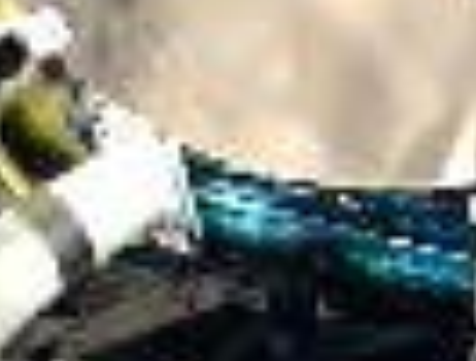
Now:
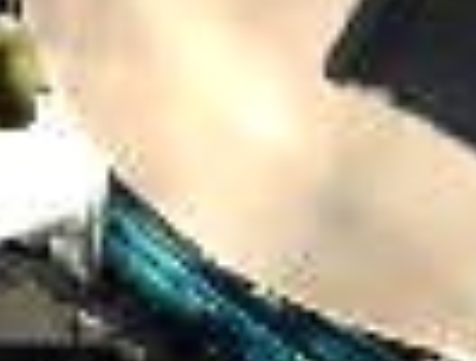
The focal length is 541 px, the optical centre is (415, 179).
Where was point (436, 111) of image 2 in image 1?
moved
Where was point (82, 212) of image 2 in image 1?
[172, 203]
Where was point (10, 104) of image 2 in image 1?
[48, 155]
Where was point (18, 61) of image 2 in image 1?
[33, 119]
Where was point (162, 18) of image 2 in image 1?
[198, 18]
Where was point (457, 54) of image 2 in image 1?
moved
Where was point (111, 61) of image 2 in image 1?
[165, 66]
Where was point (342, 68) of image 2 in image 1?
moved
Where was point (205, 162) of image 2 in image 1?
[274, 112]
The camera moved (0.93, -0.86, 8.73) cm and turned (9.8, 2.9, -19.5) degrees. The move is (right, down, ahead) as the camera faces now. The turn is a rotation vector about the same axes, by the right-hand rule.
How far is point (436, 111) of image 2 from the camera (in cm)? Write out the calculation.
In image 1: it moved, so can't triangulate
Estimated depth ≈ 19.9 cm
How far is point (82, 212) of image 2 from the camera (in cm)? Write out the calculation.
In image 1: (172, 203)
Lens distortion: too large to triangulate
Estimated depth ≈ 45.4 cm
